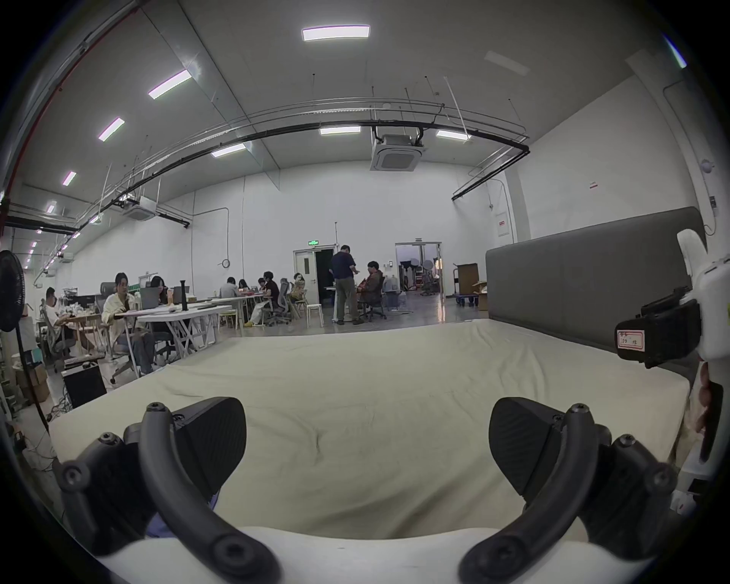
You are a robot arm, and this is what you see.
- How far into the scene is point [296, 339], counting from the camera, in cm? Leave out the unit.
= 133.6
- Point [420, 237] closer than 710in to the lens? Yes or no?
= yes
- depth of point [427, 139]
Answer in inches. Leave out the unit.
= 225.2
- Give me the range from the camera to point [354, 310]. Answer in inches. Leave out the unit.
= 177.8
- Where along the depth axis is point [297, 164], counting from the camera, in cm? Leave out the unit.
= 682.1
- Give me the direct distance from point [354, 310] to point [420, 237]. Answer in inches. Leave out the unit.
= 167.6
